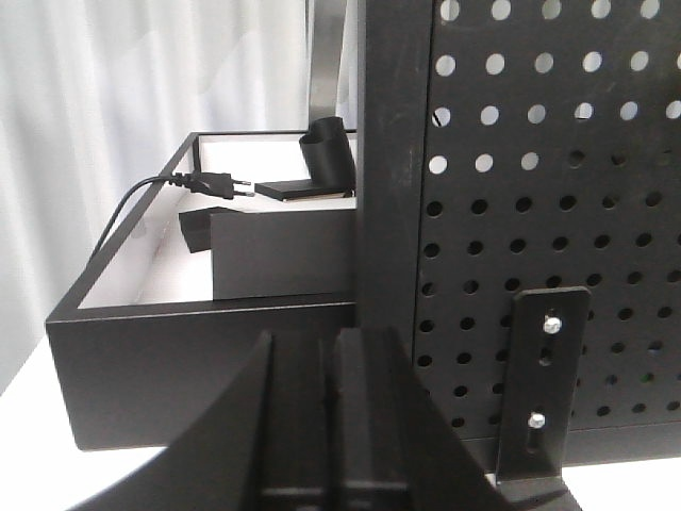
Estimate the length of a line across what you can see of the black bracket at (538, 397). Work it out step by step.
Real size ≈ 2.9 cm
Endpoints: (503, 395), (573, 400)
Size in pixels = √((573 - 503)² + (400 - 395)²) = 70 px
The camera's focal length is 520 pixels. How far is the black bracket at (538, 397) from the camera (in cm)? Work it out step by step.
Depth = focal length × real size / size in pixels = 520 × 2.9 / 70 = 21.5 cm
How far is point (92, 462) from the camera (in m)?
0.238
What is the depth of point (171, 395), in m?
0.238
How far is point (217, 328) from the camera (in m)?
0.227
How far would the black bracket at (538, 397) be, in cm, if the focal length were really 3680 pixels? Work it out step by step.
Depth = focal length × real size / size in pixels = 3680 × 2.9 / 70 = 152.5 cm
